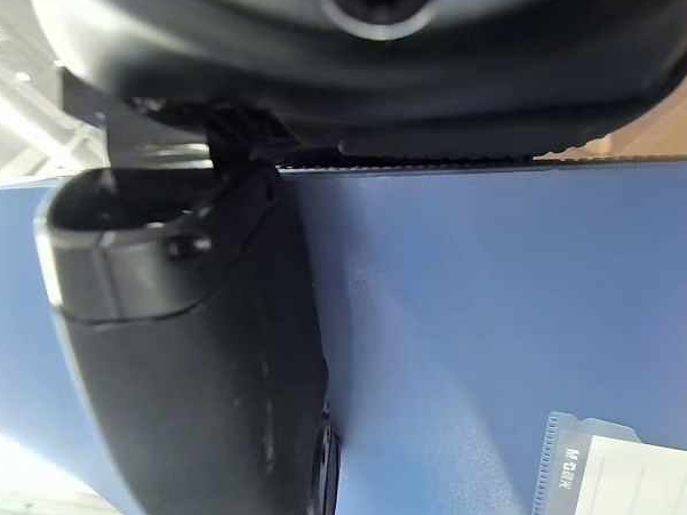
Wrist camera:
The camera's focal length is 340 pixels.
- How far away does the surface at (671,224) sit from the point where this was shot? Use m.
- I'd estimate 0.071 m.
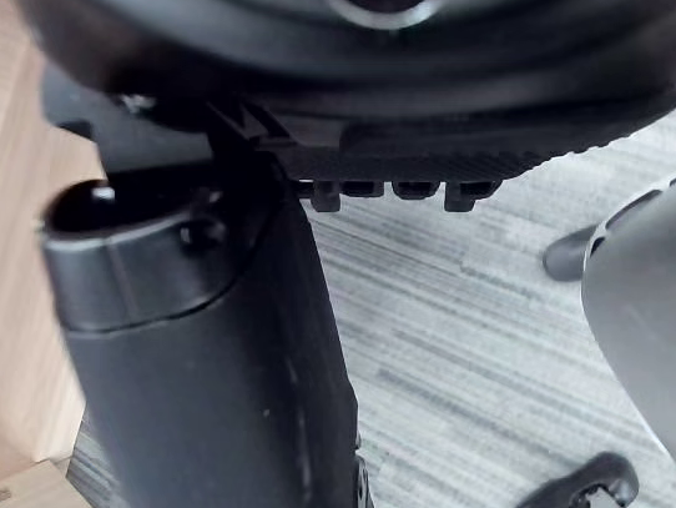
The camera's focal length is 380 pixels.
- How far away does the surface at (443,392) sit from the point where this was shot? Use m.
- I'd estimate 0.577 m.
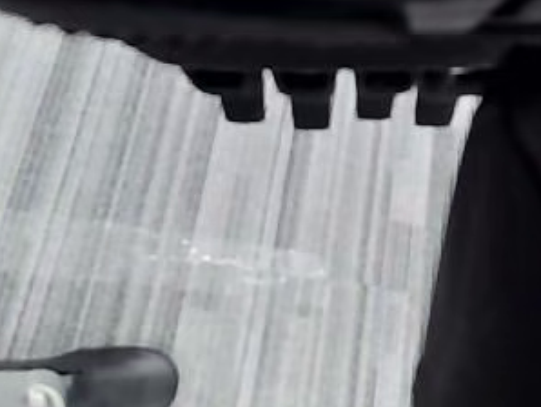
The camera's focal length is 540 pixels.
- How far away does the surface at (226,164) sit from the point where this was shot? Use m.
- I'd estimate 0.625 m.
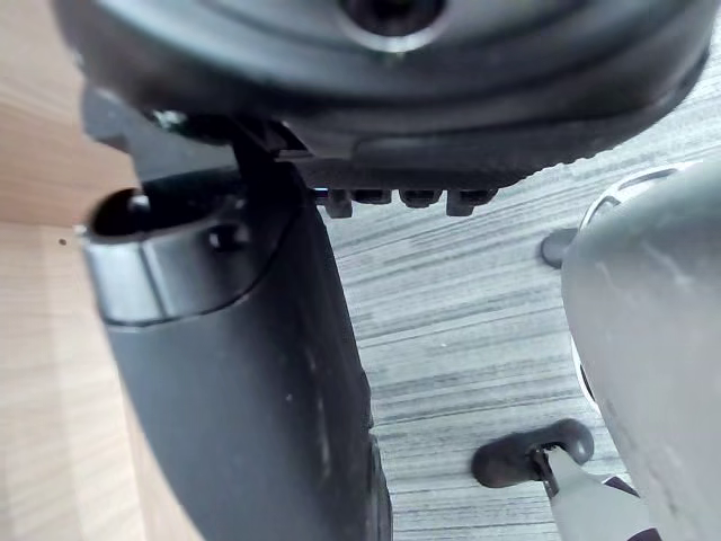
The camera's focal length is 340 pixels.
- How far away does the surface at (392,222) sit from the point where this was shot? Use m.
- I'd estimate 0.657 m.
